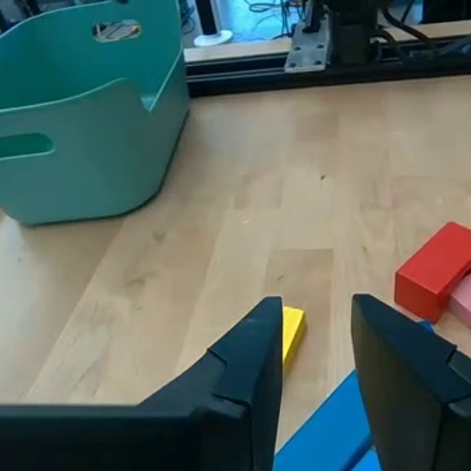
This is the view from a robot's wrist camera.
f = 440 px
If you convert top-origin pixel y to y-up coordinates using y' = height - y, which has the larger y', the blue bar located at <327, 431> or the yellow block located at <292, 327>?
the yellow block

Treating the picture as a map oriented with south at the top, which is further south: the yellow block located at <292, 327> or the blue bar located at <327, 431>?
the yellow block

